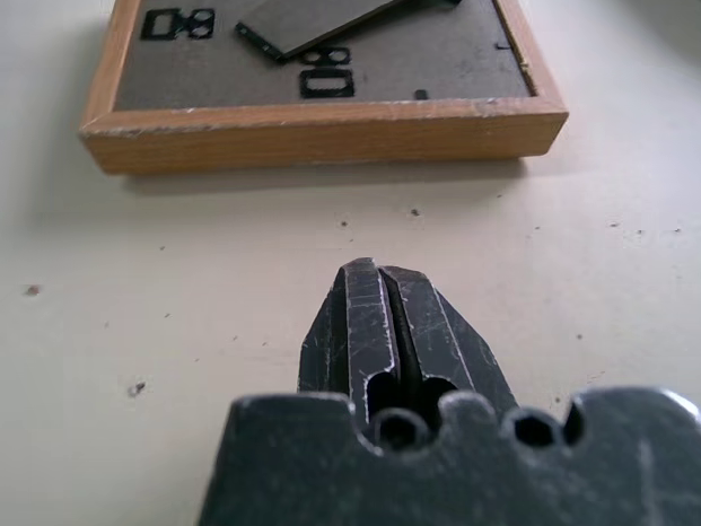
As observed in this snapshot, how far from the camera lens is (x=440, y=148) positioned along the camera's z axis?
0.548 feet

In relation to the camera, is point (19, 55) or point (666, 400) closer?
point (666, 400)

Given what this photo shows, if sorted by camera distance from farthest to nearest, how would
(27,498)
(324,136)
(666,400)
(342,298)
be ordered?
(324,136) > (27,498) > (342,298) > (666,400)

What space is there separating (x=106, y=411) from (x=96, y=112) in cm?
9.8

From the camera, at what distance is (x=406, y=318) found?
73 millimetres

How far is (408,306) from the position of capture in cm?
7.6

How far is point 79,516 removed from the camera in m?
0.108

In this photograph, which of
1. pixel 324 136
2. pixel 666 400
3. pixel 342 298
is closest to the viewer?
pixel 666 400

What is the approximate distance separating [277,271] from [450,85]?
0.095 metres

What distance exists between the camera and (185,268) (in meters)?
0.147

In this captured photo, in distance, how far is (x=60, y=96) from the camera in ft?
0.596

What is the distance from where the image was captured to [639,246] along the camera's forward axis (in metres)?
0.159

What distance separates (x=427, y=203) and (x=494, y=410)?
0.371 feet

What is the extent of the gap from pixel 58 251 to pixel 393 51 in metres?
0.142

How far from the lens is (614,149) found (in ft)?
0.606

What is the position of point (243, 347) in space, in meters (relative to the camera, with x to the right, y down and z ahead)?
(-0.032, 0.025, 0.134)

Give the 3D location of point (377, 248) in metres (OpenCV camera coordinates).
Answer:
(0.009, -0.005, 0.154)

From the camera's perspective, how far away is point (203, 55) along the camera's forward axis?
167 mm

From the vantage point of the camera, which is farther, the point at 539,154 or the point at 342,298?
the point at 539,154

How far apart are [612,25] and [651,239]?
0.131 meters

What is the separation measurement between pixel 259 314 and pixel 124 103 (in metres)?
0.088

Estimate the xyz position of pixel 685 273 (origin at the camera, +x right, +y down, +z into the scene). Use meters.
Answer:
(0.116, 0.004, 0.154)
